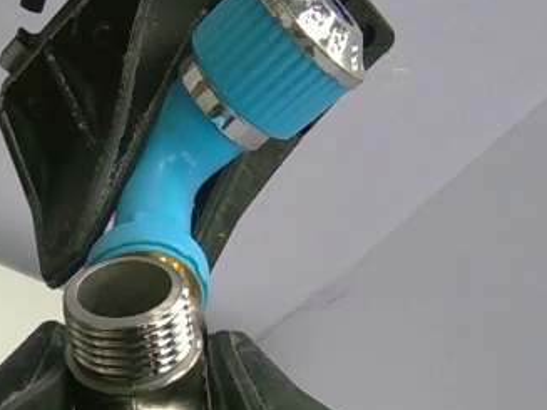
Operator: quick q: the point at (432, 348) under 2000 millimeters from the cam? Reply YES or NO.
Robot: YES
Operator: Is it the case that the point at (94, 308) lies farther from the camera than the point at (34, 201)? Reply YES or NO.
Robot: NO
Operator: Determine whether the point at (261, 97) is located at a distance greater than 82 millimeters from the camera. Reply YES or NO.
Robot: YES
Operator: How far is the point at (228, 87) from where the picture was taken, in mm? Leave out the unit.
Robot: 172
